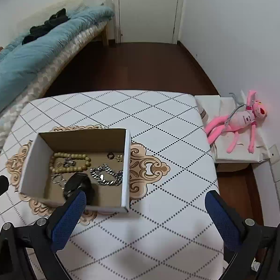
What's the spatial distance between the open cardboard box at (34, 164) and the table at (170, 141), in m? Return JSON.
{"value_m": 0.270}
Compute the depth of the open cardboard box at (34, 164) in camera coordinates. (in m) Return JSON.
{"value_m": 0.206}
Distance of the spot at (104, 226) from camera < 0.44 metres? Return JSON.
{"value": true}
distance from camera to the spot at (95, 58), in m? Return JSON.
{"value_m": 1.487}
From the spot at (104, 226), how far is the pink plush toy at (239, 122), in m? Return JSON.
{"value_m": 0.717}
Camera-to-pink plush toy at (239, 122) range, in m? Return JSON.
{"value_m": 0.590}
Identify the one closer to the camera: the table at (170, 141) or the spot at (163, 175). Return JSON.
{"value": "spot at (163, 175)"}
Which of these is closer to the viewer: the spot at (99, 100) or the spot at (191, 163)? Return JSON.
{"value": "spot at (191, 163)"}
